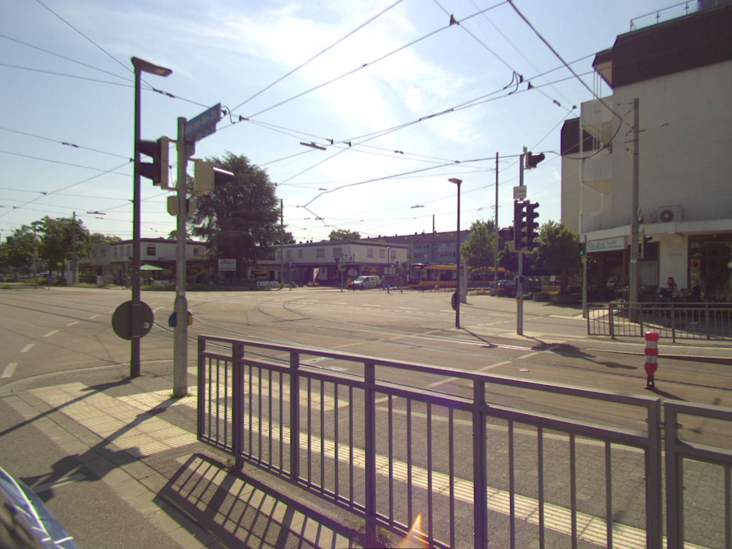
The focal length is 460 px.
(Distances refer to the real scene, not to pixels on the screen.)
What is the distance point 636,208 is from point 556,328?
840 centimetres

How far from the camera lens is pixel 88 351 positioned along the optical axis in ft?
31.9

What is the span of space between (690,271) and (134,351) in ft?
66.7

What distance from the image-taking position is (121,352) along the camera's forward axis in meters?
9.47

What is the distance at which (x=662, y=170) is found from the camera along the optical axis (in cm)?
1907

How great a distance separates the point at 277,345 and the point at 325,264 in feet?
210

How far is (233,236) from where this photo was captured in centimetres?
6131

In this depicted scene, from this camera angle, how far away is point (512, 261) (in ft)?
116

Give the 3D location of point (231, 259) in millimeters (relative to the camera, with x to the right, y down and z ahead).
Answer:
(-18879, -2065, 65180)

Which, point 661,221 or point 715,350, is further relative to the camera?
point 661,221

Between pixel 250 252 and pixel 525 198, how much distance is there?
56.7m

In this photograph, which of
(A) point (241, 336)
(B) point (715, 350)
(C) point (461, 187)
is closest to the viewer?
(B) point (715, 350)

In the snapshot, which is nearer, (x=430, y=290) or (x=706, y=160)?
(x=706, y=160)

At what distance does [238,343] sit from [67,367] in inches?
146

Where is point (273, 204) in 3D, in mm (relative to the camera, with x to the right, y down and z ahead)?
(-13359, -9857, 66801)

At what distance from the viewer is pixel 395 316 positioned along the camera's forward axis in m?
19.6

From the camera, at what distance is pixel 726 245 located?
19085mm

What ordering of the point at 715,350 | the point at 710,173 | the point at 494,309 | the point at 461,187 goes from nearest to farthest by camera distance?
the point at 715,350, the point at 461,187, the point at 710,173, the point at 494,309

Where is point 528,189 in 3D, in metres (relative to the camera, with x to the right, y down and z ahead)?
(4.56, -2.31, 12.56)

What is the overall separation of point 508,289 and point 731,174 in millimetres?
18559

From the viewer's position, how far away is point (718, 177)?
58.2 feet

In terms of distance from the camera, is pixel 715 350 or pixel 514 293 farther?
pixel 514 293

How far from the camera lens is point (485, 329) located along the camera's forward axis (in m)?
14.8
